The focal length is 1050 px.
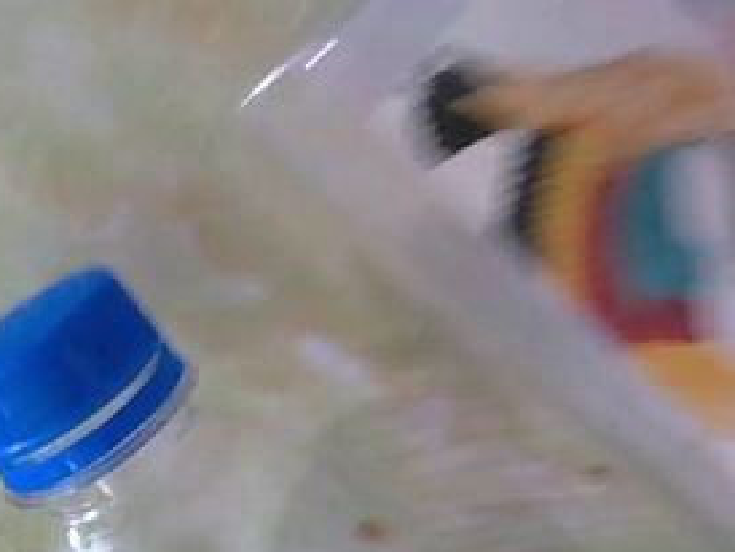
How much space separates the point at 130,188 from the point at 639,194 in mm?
87

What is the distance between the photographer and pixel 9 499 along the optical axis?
0.180 m

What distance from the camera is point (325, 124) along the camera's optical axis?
0.575ft

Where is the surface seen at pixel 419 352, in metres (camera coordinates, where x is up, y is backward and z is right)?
(-0.014, -0.191, 0.009)

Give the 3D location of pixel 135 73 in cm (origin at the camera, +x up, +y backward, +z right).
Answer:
(3.2, -16.6, -3.7)

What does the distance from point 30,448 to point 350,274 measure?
0.069m

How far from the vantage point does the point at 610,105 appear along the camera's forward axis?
0.115 metres

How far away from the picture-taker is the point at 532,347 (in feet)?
0.641

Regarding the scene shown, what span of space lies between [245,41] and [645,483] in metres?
0.117

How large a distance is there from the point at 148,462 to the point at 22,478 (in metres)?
0.050

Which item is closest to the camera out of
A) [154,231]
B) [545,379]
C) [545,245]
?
[545,245]

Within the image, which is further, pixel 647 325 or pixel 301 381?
pixel 301 381

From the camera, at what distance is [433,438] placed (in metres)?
0.196

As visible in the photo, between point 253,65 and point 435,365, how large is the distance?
0.063 metres

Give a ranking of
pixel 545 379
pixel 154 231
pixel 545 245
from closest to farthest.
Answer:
1. pixel 545 245
2. pixel 154 231
3. pixel 545 379

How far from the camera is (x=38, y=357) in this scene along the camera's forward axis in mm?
133

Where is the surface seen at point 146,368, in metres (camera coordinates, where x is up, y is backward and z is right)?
(-0.012, -0.138, -0.029)

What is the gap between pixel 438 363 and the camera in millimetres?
192

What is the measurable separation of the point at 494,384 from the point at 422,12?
0.331 ft

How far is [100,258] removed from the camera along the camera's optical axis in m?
0.173

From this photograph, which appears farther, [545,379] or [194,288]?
[545,379]

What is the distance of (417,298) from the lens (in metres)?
0.188
